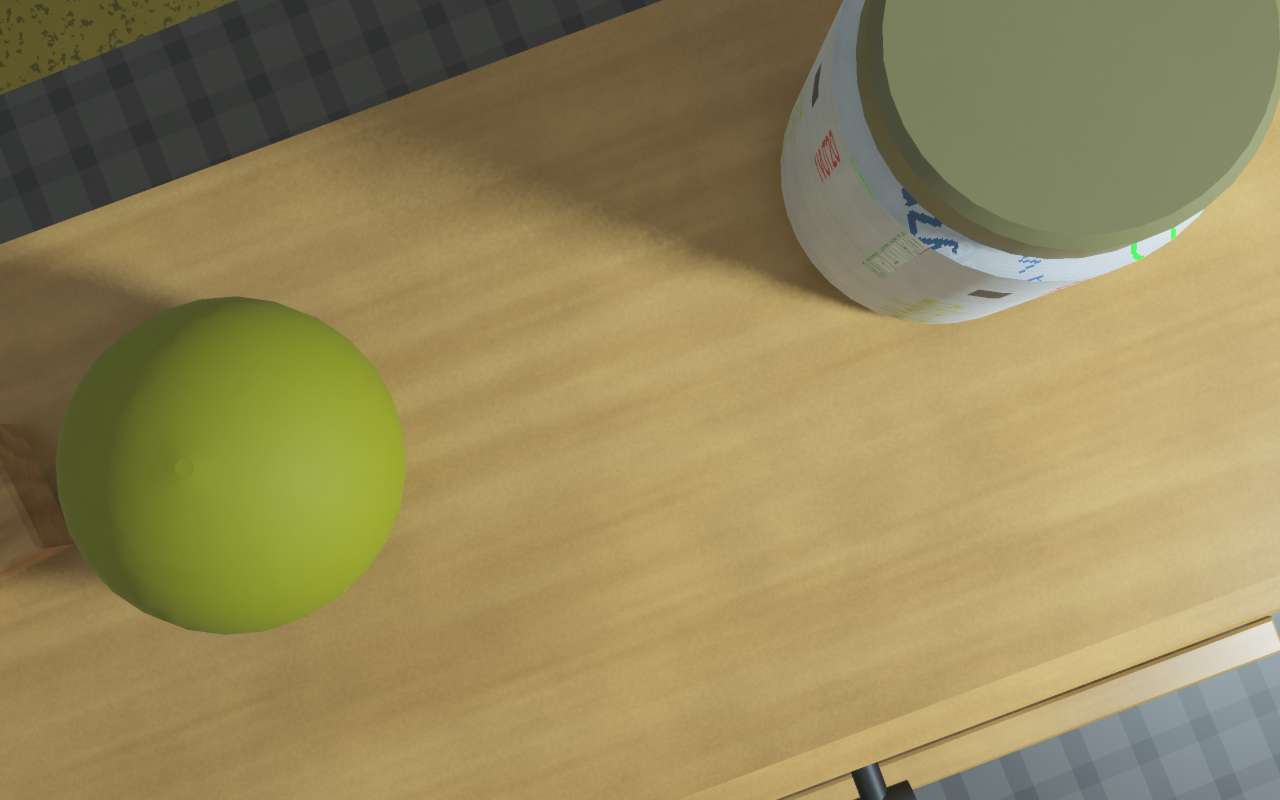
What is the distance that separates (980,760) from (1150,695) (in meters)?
0.061

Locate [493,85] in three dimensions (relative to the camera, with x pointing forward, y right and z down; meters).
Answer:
(0.331, -0.033, -0.070)

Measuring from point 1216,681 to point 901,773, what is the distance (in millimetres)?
222

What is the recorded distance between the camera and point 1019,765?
2.110ft

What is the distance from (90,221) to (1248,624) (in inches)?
15.15

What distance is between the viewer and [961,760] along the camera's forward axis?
0.494m

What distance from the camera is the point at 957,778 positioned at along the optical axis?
25.32 inches

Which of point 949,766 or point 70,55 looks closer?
point 949,766

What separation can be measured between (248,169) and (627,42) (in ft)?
0.293

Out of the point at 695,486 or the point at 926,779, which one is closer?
the point at 695,486

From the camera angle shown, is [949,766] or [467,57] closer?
[949,766]

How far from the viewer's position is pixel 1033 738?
0.495 meters

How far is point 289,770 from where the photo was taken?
1.073 ft

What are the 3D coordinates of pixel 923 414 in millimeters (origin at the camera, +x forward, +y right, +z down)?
(329, 63, 3)

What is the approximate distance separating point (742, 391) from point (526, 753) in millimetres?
93

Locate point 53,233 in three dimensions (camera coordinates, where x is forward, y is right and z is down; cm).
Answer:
(33.0, -13.1, -3.7)

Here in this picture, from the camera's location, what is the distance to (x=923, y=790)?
0.643 meters

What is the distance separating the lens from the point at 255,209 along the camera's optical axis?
0.330m

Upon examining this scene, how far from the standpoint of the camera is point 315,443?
0.270 metres

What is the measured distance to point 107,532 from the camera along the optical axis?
0.880 ft

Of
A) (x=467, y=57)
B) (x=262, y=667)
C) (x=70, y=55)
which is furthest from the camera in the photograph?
(x=70, y=55)

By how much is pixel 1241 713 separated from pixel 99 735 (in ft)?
1.637

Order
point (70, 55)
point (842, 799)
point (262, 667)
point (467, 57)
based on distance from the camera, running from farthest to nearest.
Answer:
point (70, 55) → point (467, 57) → point (842, 799) → point (262, 667)
